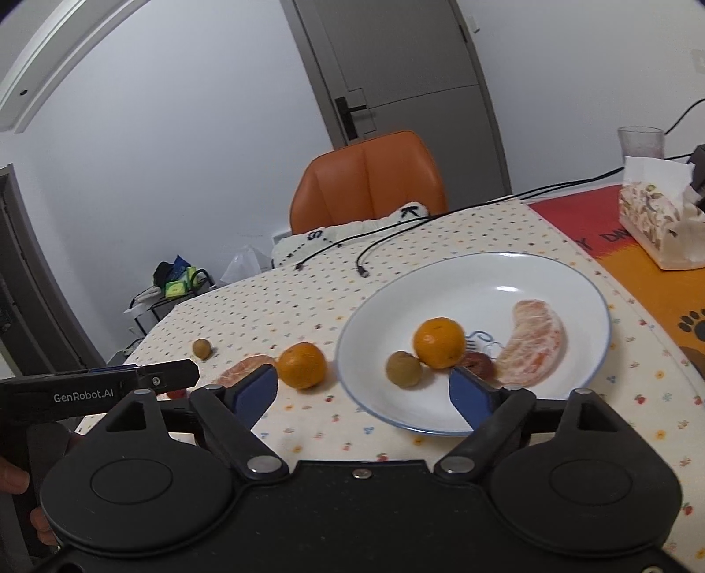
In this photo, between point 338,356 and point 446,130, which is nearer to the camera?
point 338,356

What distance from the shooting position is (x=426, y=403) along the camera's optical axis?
0.717ft

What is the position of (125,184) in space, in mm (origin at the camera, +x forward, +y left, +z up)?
(1655, 1540, 695)

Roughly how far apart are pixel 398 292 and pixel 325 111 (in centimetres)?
153.6

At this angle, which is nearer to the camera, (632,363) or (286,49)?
(632,363)

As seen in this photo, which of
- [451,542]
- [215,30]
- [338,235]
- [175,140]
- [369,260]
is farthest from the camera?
[175,140]

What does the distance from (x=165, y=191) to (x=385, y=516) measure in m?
2.15

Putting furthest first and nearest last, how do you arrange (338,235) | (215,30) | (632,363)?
(215,30) > (338,235) > (632,363)

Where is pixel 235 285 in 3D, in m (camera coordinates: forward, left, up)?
(0.609, 0.246, 0.011)

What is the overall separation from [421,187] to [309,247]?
0.34m

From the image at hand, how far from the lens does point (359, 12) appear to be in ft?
4.09

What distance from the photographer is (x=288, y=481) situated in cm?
5.2

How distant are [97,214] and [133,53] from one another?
1.14 metres

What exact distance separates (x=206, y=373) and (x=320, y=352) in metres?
0.18

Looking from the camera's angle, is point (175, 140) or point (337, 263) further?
point (175, 140)

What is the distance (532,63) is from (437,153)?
2.485 feet

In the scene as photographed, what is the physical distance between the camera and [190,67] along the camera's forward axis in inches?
53.41

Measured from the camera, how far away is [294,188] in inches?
67.43

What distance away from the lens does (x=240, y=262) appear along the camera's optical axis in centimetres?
165.0

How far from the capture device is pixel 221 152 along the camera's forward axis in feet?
5.27

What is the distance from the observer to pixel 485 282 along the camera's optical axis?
296mm

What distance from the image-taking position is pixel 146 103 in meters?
1.43

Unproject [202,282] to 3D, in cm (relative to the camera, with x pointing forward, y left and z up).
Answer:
(183.8, 97.4, 5.1)
